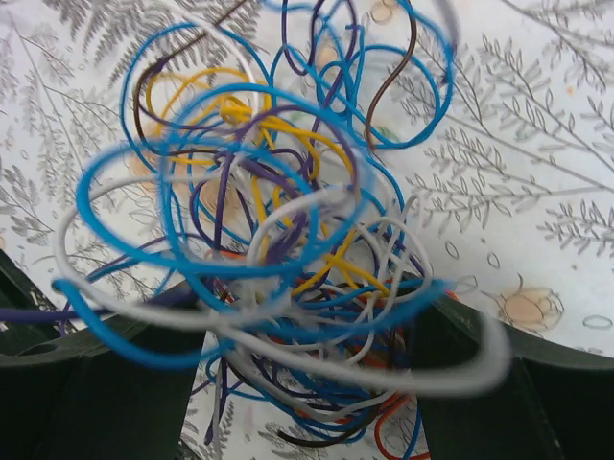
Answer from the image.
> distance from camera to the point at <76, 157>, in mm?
219 millimeters
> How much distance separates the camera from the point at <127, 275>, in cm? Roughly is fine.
21 centimeters
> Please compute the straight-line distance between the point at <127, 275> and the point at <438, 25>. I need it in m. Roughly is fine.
0.19 meters
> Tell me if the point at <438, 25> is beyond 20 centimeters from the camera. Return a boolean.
false
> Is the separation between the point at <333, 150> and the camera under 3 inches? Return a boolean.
false
